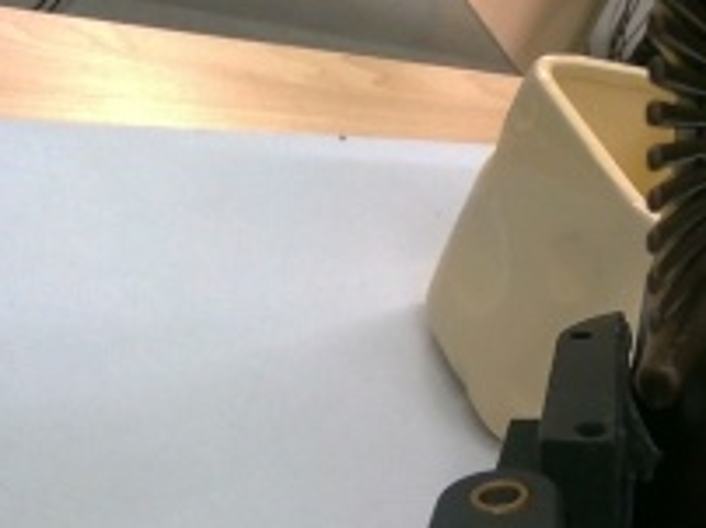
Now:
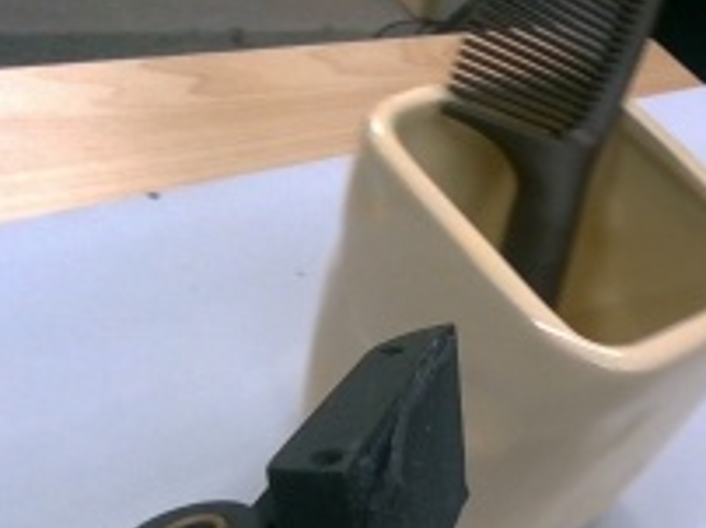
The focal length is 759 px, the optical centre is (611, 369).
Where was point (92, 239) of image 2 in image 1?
[296, 156]
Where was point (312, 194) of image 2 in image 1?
[454, 162]
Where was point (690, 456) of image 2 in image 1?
out of view
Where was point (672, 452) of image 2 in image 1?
hidden
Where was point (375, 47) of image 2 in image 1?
[518, 81]
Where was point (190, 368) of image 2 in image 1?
[349, 255]
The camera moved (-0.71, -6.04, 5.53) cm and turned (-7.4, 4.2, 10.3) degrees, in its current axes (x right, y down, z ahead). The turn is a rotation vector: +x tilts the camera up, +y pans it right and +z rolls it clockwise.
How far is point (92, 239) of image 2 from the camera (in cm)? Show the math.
Same point in image 1: (296, 156)
Lens distortion: small
Without the rotation = (296, 156) rotated by (7.4, -4.2, -10.3) degrees = (168, 107)
Disparity in y = 107 - 239 = -132 px
Pixels from centre = 107 - 369 = -262 px
Depth = (focal length × move down - pixels from centre × move ahead) / disparity = (759 × (-6.04) - (-262) × 5.53) / (-132) = (-4584.36 - (-1448.86)) / (-132) = -3135.5 / (-132) = 23.8 cm
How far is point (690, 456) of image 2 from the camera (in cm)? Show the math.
Same point in image 1: out of view, so can't triangulate
Depth by eye ≈ 28.9 cm
